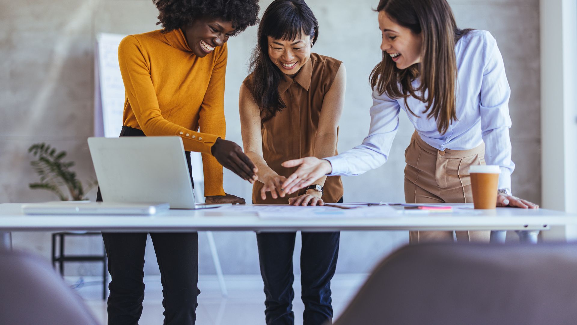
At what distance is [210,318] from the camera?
2703 millimetres

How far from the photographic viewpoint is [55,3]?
3.42m

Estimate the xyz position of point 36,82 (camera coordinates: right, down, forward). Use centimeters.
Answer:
(-192, -61, 340)

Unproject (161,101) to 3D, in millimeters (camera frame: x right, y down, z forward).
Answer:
(-460, -219, 1610)

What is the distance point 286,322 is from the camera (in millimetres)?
1645

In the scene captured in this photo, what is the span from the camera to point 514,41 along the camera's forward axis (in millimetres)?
3496

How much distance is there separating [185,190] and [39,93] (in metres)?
2.81

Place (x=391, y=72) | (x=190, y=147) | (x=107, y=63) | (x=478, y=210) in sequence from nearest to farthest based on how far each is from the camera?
(x=478, y=210), (x=190, y=147), (x=391, y=72), (x=107, y=63)

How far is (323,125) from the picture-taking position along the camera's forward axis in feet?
5.75

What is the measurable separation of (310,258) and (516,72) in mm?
2706

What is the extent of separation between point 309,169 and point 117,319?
2.59 feet

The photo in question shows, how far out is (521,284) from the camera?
457 mm

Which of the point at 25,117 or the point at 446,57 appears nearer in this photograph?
the point at 446,57

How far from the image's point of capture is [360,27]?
3502 millimetres

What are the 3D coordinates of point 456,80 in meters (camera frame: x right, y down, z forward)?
(0.57, -0.27, 1.50)

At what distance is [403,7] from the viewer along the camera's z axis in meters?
1.48

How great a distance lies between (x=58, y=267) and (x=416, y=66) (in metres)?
2.98

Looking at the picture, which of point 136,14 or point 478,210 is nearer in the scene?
point 478,210

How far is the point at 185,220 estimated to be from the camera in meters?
0.94

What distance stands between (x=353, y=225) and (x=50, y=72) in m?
3.26

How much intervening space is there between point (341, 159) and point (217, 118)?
0.52m

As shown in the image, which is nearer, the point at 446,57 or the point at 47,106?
the point at 446,57

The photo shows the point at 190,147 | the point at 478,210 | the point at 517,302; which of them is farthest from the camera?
the point at 190,147
